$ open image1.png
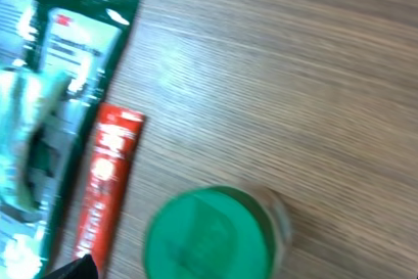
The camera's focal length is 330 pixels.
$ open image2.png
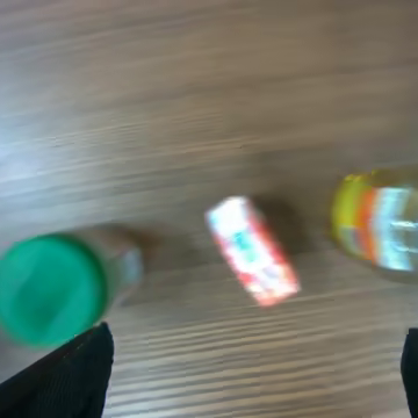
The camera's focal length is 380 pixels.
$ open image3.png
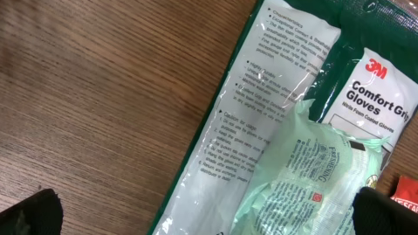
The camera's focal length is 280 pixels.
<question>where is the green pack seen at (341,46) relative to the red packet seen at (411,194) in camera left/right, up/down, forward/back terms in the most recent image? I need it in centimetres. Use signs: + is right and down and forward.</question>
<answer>(-6.2, -10.0, -2.5)</answer>
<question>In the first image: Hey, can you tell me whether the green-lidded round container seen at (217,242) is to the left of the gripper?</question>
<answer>Yes.</answer>
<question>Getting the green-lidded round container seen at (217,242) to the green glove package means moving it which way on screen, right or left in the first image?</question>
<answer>left</answer>
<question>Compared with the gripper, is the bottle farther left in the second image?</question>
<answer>No.</answer>
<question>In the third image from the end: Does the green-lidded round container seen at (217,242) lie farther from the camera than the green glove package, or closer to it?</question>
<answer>closer</answer>
